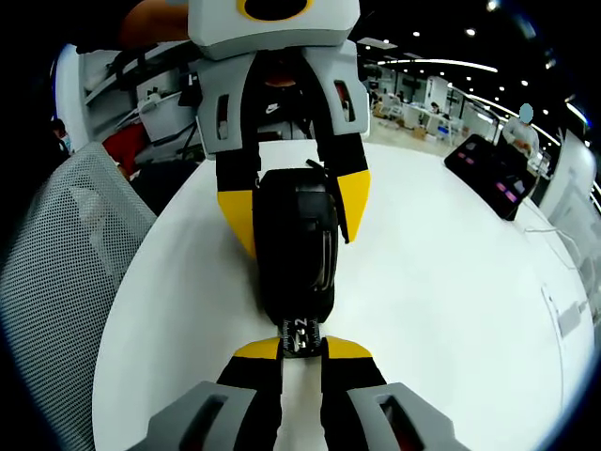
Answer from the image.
So how far away from us is point [209, 156] in this picture?
(1) 98 millimeters (2) 175 millimeters
1
So how far away from us is point [406, 150] in this picture?
(1) 397 millimeters (2) 600 millimeters
1
So how far away from us is point [383, 102] in this picture?
(1) 1895 millimeters (2) 5608 millimeters (3) 3260 millimeters
3
So how far away from us is point [392, 124] in this picture?
(1) 1650 millimeters (2) 3231 millimeters (3) 842 millimeters (4) 6329 millimeters
2
